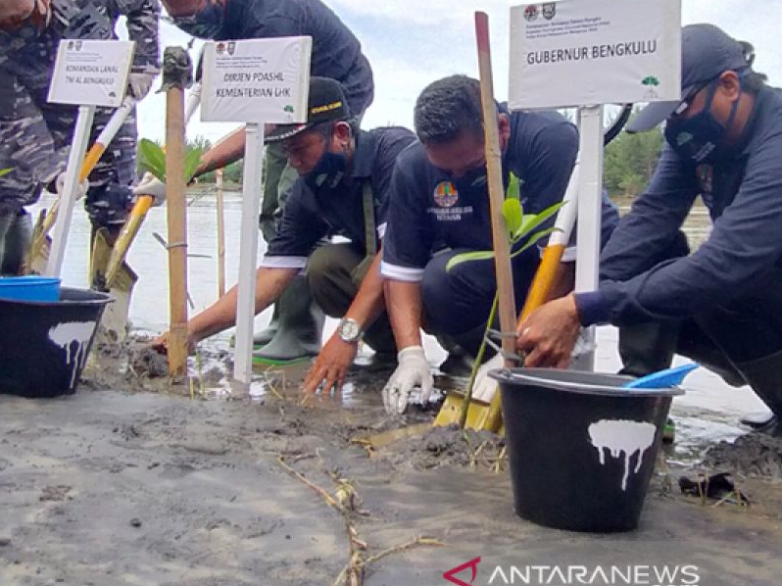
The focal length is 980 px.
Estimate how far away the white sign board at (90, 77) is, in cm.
396.3
